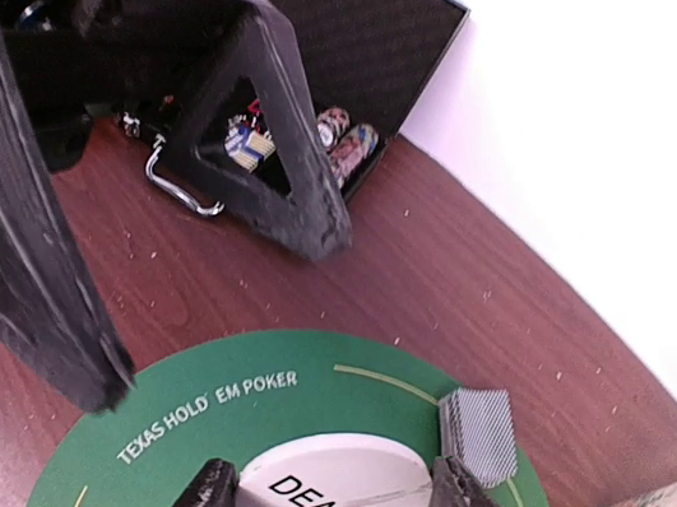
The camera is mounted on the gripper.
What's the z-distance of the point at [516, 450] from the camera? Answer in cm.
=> 39.0 cm
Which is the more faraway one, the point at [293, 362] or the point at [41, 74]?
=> the point at [293, 362]
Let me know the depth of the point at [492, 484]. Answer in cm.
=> 34.4 cm
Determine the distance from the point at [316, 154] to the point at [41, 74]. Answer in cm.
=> 8.0 cm
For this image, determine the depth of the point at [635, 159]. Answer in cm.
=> 44.6 cm
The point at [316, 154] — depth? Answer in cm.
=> 11.9 cm
